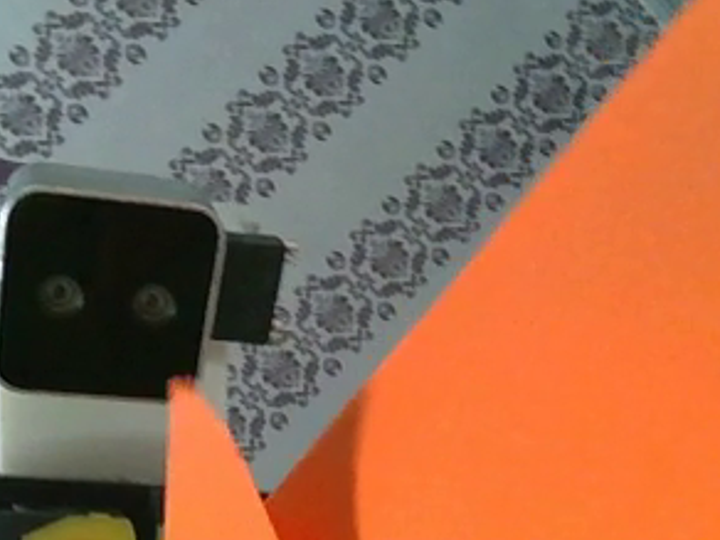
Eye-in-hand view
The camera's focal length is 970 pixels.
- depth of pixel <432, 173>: 772 mm
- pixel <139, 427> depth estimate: 200 mm
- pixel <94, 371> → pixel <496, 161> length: 620 mm
